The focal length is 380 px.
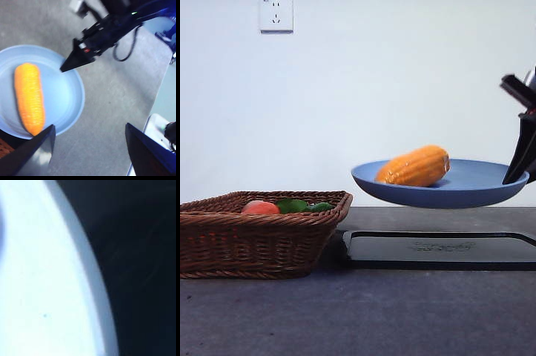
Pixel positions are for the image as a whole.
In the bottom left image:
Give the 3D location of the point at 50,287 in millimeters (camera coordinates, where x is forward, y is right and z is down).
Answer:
(136, -13, 7)

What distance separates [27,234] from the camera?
13.3 centimetres

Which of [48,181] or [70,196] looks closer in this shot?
[48,181]

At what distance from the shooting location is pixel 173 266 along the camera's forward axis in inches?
7.68

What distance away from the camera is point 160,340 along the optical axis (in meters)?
0.200

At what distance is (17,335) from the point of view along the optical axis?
0.488 ft

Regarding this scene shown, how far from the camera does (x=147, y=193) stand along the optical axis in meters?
0.204

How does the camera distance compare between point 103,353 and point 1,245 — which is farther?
point 1,245

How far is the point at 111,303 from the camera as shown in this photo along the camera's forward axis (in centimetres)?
22.0

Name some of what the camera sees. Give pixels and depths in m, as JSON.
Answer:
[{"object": "plate", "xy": [34, 328], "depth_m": 0.148}]

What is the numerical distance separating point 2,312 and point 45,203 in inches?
2.84

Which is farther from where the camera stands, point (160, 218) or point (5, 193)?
point (160, 218)

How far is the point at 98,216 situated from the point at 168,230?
4.8cm

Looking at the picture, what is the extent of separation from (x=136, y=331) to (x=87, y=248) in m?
0.126

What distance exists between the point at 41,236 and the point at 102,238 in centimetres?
9.8

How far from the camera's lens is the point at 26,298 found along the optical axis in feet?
0.468

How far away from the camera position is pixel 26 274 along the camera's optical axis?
0.139 metres

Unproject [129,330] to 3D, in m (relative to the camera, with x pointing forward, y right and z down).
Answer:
(0.212, 0.024, 0.035)
